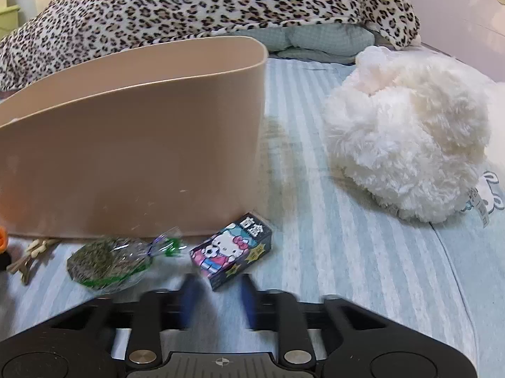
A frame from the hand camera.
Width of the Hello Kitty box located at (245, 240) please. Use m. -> about 0.030 metres
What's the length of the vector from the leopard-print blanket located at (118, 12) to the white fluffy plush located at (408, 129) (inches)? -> about 28.2 inches
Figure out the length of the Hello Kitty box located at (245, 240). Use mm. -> about 52 millimetres
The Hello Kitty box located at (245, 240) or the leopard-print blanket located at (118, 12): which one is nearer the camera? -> the Hello Kitty box
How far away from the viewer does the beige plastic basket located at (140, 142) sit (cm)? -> about 12.1 centimetres
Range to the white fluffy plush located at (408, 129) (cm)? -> about 15.7 centimetres
